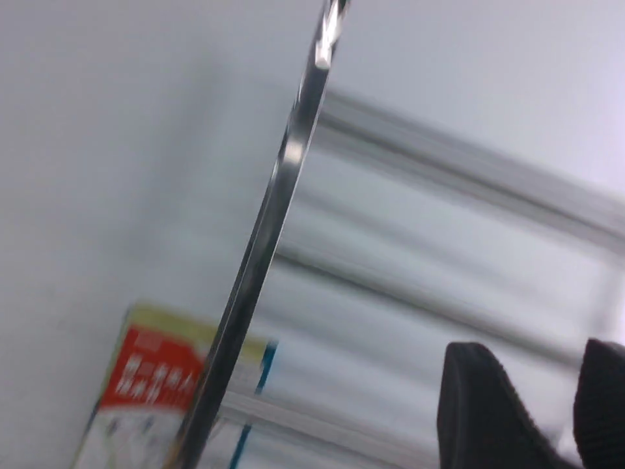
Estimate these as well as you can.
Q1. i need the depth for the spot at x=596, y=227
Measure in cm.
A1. 50.9 cm or so.

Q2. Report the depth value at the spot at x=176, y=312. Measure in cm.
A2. It's roughly 46.7 cm from the lens.

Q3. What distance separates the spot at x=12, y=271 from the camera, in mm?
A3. The spot at x=12, y=271 sits about 451 mm away.

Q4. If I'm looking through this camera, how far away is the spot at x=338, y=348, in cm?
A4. Roughly 49.1 cm from the viewpoint.

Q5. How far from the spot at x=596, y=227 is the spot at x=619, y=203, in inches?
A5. About 1.2 in apart.

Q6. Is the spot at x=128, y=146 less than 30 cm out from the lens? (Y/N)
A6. N

